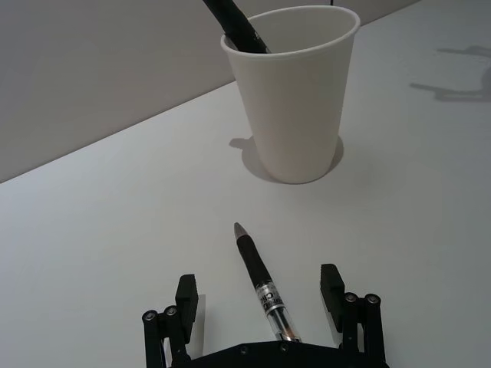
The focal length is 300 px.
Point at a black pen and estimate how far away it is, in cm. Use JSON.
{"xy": [275, 310], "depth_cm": 17.2}
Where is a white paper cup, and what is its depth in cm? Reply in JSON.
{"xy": [292, 87], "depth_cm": 18.0}
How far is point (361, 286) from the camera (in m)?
0.184
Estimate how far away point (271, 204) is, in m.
0.243
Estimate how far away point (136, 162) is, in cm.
30.3
